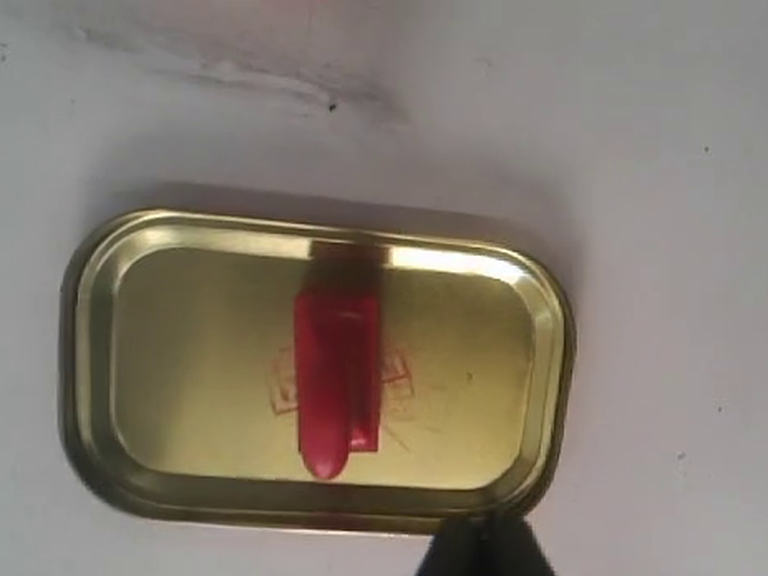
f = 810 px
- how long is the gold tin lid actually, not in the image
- 13.6cm
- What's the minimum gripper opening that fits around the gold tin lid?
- 8.6cm
